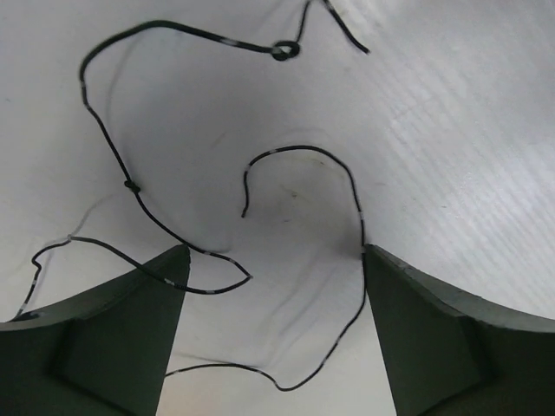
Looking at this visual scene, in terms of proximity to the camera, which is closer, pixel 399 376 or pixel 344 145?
pixel 399 376

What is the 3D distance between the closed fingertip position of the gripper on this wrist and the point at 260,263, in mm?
11

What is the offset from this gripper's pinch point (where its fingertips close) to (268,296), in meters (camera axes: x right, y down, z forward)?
(-0.004, 0.023, 0.015)

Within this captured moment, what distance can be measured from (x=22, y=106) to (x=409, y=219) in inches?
6.10

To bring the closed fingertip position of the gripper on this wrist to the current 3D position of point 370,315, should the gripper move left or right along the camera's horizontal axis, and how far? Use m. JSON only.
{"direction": "right", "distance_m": 0.047}

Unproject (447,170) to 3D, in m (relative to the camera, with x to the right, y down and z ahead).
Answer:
(0.065, -0.017, 0.132)

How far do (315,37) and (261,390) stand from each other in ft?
0.61

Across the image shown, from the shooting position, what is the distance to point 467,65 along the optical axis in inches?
4.47

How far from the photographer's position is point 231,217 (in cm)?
14.3

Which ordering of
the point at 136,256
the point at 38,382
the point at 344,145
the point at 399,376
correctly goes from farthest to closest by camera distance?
the point at 136,256
the point at 344,145
the point at 399,376
the point at 38,382

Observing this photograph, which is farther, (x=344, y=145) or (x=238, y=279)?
(x=238, y=279)

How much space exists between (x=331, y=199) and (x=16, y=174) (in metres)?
0.13

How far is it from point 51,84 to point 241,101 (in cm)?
6.7

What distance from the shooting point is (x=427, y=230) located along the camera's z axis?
145mm

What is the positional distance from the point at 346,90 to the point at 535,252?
0.372ft

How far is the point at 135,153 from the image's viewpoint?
13.0 centimetres

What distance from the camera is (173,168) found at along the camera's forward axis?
0.13 m

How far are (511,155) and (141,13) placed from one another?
0.461 ft

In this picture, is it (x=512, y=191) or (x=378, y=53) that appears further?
(x=512, y=191)

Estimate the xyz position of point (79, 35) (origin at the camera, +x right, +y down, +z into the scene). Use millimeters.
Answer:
(-66, -59, 111)

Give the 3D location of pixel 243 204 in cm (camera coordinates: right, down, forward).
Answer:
(-1.5, -0.4, 14.0)

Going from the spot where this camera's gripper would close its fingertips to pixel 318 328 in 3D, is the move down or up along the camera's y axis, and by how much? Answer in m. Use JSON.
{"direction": "down", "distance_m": 0.042}

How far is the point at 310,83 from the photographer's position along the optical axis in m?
0.12

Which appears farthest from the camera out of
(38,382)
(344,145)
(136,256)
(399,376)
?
(136,256)

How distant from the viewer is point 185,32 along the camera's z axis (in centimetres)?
11.0

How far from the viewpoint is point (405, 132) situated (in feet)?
0.41

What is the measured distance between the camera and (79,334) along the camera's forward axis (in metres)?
0.07
